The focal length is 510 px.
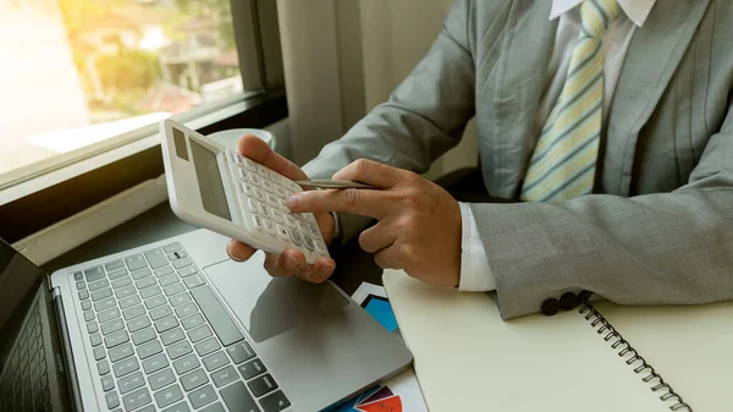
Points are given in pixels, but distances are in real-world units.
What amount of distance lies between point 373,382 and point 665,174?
1.58 feet

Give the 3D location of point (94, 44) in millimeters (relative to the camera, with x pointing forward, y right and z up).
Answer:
(808, -429, 254)

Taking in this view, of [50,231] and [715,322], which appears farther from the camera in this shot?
[50,231]

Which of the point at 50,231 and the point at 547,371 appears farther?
the point at 50,231

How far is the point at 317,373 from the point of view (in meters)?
0.40

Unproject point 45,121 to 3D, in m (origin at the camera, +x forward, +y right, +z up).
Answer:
(0.78, -0.49, 0.13)

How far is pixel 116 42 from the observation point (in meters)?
0.84

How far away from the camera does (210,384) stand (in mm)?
390

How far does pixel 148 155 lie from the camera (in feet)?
2.64

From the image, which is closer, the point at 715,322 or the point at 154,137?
the point at 715,322

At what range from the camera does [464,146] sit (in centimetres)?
131

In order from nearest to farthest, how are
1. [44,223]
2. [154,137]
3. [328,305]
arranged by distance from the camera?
1. [328,305]
2. [44,223]
3. [154,137]

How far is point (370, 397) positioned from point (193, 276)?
0.78 feet

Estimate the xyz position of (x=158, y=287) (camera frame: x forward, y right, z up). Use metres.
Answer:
(0.52, -0.21, -0.08)

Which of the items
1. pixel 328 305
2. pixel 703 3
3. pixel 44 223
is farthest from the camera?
pixel 44 223

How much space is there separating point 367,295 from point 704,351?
29 cm

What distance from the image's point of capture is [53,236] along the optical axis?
684 millimetres

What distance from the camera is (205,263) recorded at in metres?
0.55

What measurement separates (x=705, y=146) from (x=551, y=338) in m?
0.35

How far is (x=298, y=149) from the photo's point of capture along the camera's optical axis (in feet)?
3.24

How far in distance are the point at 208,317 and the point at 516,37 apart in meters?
0.55

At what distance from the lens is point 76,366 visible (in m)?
0.42

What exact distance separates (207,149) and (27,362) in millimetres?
229
